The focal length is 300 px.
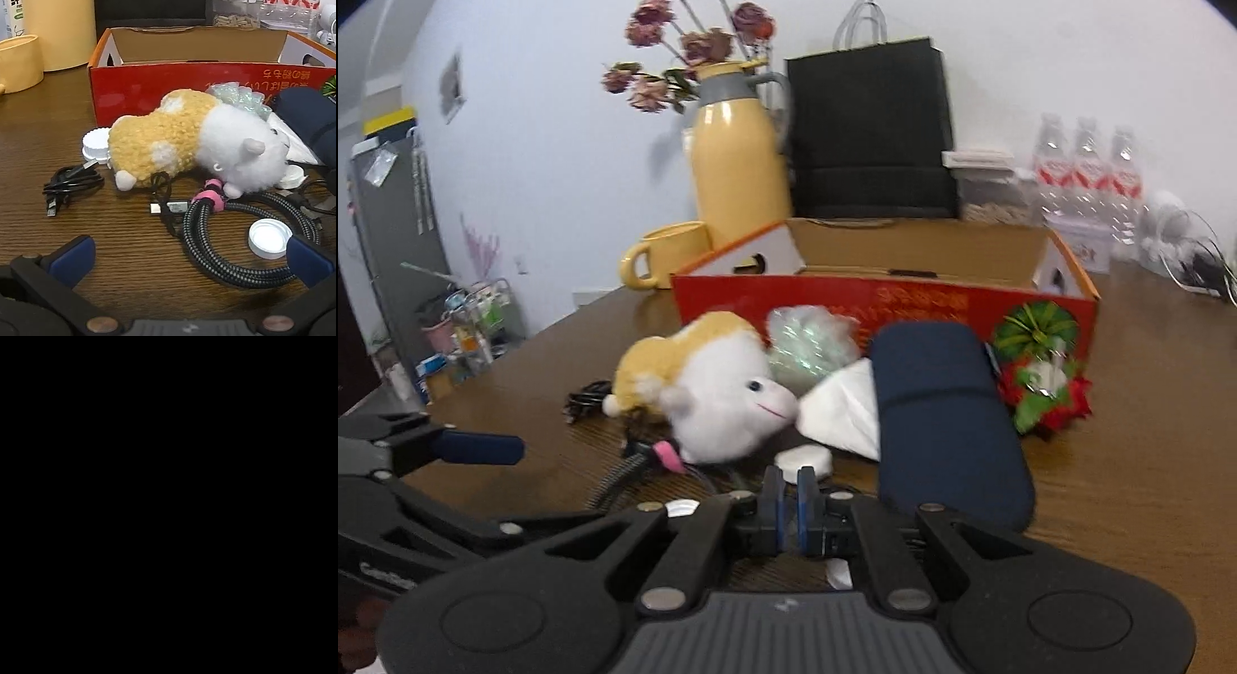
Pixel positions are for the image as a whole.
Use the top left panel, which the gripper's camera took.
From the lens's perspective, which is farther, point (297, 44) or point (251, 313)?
point (297, 44)

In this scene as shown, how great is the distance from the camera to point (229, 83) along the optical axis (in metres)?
0.28

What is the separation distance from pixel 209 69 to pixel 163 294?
0.21 metres

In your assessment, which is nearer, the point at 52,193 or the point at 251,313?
the point at 251,313

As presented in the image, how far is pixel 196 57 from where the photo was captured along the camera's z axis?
1.646ft

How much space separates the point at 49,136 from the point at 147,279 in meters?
0.21

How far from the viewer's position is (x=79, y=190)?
22.1cm

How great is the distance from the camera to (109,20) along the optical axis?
59.0 centimetres

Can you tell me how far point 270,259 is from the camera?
180 mm

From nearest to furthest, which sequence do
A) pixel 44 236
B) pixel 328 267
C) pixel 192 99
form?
pixel 328 267, pixel 44 236, pixel 192 99

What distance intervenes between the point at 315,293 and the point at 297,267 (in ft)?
0.17

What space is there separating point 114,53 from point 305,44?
31.3cm

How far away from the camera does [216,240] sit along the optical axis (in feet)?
0.65

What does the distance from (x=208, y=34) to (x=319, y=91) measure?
242 millimetres

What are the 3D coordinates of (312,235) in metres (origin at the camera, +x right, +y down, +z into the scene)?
(0.096, 0.046, 0.182)

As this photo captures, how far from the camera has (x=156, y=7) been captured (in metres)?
0.58

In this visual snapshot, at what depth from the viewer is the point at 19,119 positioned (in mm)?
354

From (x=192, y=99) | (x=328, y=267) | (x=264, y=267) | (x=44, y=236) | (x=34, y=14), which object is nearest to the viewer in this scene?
(x=328, y=267)

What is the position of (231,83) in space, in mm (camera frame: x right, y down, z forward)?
(60, -82, 275)

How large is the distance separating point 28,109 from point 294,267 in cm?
37.8

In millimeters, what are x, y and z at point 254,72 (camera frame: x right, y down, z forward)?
(89, -100, 294)

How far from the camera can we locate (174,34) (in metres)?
0.47

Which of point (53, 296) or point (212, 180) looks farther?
point (212, 180)
